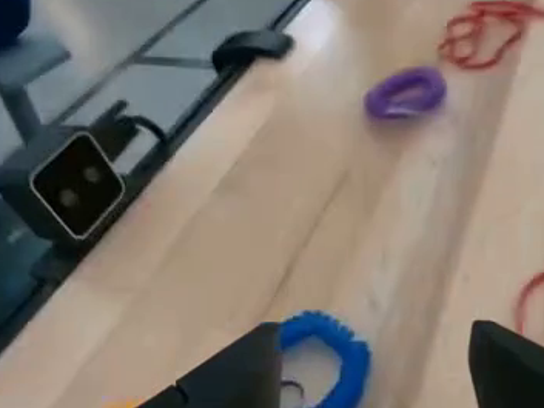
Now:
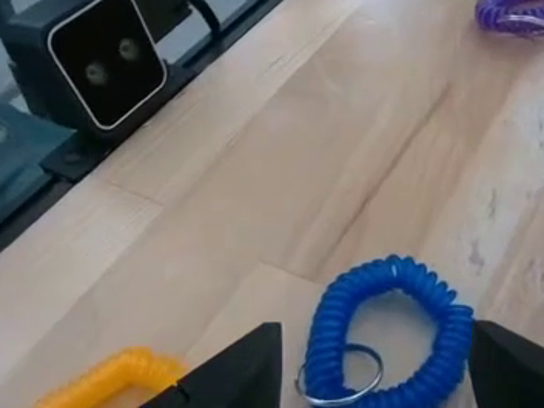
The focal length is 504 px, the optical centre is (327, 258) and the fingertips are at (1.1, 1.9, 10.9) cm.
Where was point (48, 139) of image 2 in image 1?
[34, 250]
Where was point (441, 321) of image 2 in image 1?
[344, 355]
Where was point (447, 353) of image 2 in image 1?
[350, 379]
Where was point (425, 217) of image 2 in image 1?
[333, 276]
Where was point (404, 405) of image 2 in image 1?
out of view
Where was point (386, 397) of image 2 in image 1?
out of view
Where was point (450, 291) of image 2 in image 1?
[350, 332]
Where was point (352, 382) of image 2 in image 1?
[283, 407]
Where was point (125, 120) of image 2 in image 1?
[94, 230]
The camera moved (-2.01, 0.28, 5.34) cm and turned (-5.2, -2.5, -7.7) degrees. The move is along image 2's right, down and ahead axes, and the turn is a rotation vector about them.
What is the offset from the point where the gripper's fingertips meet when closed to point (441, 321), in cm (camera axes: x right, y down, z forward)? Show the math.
Match in image 1: (344, 355)
Lens distortion: small
Without the rotation = (344, 355) rotated by (5.2, 2.5, 7.7) degrees = (356, 311)
Shift in x = 356 - 441 = -85 px
Pixels from centre = 356 - 327 = 29 px
Depth = (focal length * move right - pixels from centre * move ahead) / shift = (504 * (-2.01) - 29 * 5.34) / (-85) = (-1013.04 - 154.86) / (-85) = -1167.9 / (-85) = 13.7 cm
Right of the camera = (x - centre x) * depth / focal length = (441 - 327) * 13.7 / 504 = 3.1 cm
Down from the camera = (y - centre y) * depth / focal length = (321 - 258) * 13.7 / 504 = 1.7 cm
From the fingertips = (right, down, depth) - fingertips = (3.1, 1.7, 13.7) - (1.1, 1.9, 10.9) = (2.0, -0.2, 2.8) cm
Is that point where the fingertips would close? no
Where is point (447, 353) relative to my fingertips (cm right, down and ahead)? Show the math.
Match in image 1: (350, 379)
Lens distortion: small
Without the rotation = (350, 379) rotated by (5.2, 2.5, 7.7) degrees = (358, 335)
Shift in x = 358 - 447 = -89 px
Pixels from centre = 358 - 327 = 31 px
Depth = (focal length * move right - pixels from centre * move ahead) / shift = (504 * (-2.01) - 31 * 5.34) / (-89) = (-1013.04 - 165.54) / (-89) = -1178.58 / (-89) = 13.2 cm
Right of the camera = (x - centre x) * depth / focal length = (447 - 327) * 13.2 / 504 = 3.1 cm
Down from the camera = (y - centre y) * depth / focal length = (353 - 258) * 13.2 / 504 = 2.5 cm
From the fingertips = (right, down, depth) - fingertips = (3.1, 2.5, 13.2) - (1.1, 1.9, 10.9) = (2.0, 0.6, 2.3) cm
Is that point where the fingertips would close? no
